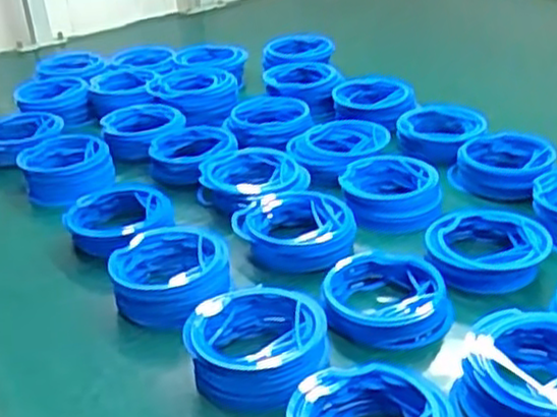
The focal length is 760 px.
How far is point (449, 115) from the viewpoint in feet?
2.974

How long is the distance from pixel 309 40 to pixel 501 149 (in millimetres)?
357

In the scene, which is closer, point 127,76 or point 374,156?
point 374,156

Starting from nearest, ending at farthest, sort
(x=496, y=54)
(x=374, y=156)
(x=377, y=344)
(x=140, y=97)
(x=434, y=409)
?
(x=434, y=409) → (x=377, y=344) → (x=374, y=156) → (x=140, y=97) → (x=496, y=54)

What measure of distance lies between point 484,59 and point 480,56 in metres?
0.014

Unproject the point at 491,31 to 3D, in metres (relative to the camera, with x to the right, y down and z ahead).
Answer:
(0.489, -0.408, 1.737)

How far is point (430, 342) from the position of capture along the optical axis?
586 millimetres

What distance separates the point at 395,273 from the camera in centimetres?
65.0

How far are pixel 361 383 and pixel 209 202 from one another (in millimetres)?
343

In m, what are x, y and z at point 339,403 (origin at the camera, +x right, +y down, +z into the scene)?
(0.041, 0.130, 0.508)

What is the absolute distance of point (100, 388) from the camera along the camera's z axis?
56.3 centimetres

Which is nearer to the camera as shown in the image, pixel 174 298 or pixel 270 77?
pixel 174 298

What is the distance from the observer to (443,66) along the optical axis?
1763 mm

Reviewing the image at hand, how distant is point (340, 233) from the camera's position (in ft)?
2.231

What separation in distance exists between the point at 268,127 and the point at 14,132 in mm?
317

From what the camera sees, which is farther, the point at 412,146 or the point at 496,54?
the point at 496,54

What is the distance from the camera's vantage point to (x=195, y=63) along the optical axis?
106.6 cm

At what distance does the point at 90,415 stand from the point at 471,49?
1.447 m

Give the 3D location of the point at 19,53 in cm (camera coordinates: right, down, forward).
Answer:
(-43.0, -25.9, 128.3)

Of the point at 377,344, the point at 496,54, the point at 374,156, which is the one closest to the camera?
the point at 377,344

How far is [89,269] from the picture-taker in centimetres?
71.2

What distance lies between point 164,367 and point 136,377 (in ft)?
0.070

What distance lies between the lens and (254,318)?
590 millimetres
